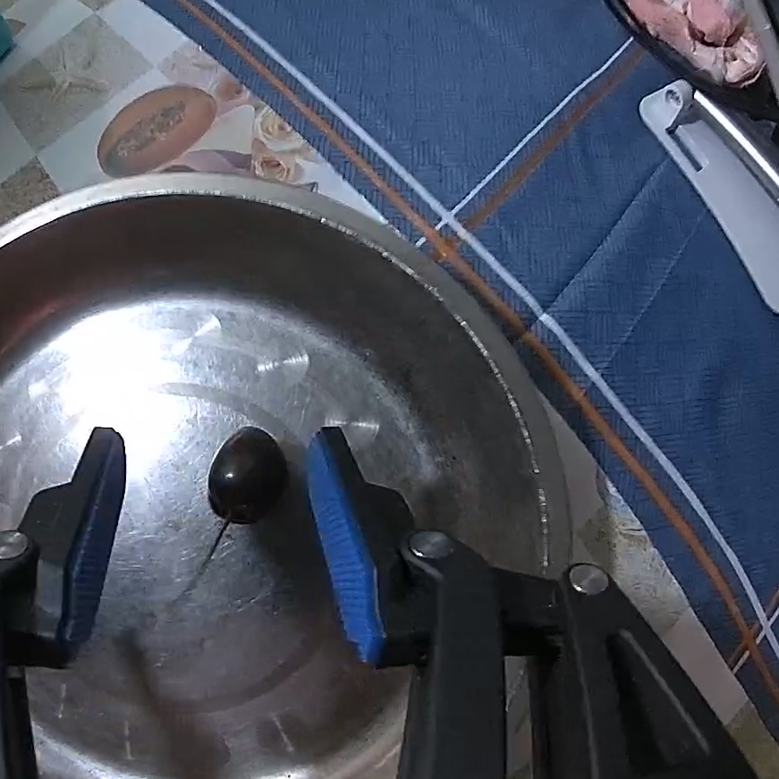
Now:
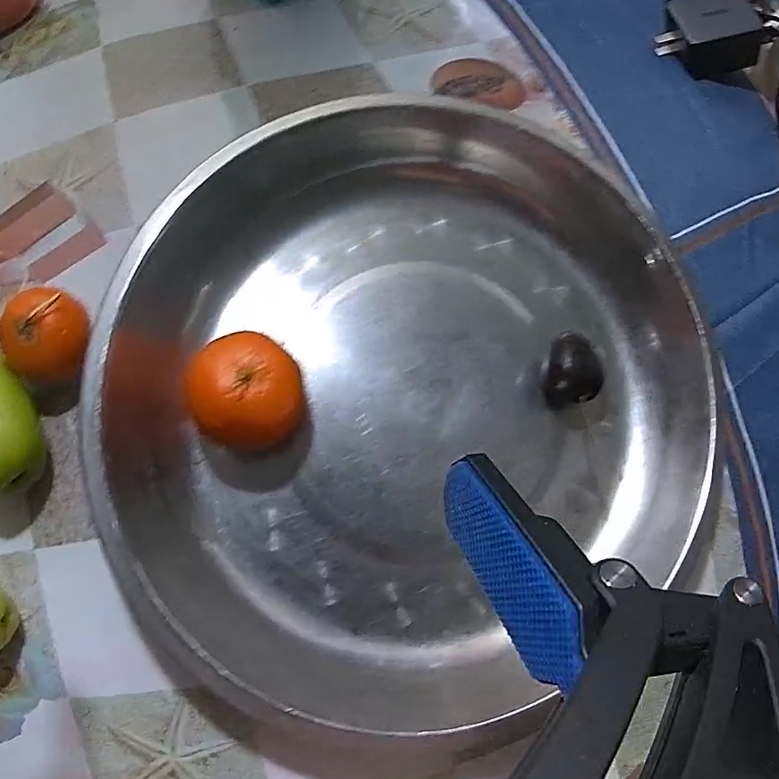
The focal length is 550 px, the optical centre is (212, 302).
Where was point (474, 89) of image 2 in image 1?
[150, 135]
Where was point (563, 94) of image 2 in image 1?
[267, 82]
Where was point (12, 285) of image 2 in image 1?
out of view
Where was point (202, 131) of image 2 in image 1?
out of view
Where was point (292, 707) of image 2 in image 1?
out of view
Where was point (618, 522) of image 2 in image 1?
hidden
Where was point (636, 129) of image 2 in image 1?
[379, 80]
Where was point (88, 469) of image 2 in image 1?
out of view
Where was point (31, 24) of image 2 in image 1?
out of view
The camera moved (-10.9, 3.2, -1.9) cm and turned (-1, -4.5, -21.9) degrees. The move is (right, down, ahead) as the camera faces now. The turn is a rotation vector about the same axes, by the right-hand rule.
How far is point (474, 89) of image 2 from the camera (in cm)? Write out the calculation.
In image 1: (150, 135)
Lens distortion: too large to triangulate
Depth ~ 23.3 cm
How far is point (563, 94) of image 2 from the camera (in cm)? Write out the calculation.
In image 1: (267, 82)
Lens distortion: too large to triangulate
Depth ~ 22.6 cm
